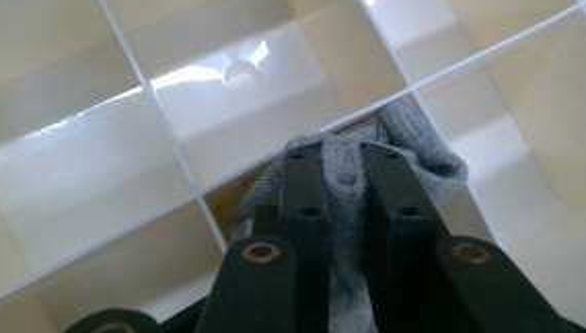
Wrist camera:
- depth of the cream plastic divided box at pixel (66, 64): 8.2in
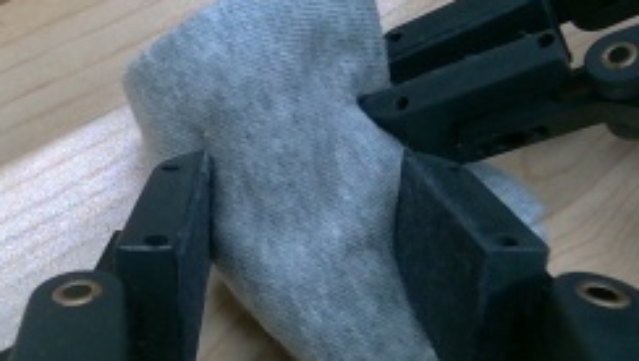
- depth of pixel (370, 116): 6.0in
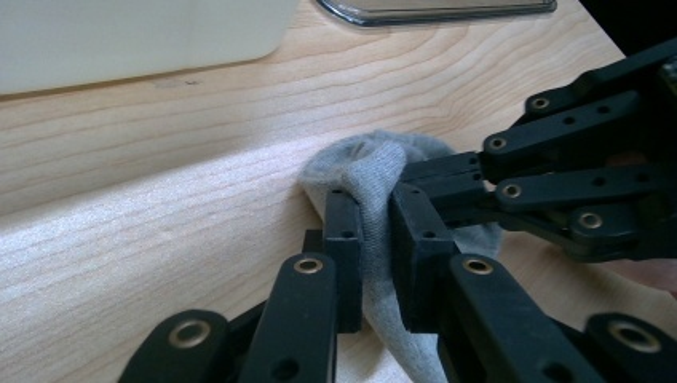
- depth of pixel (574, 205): 5.6in
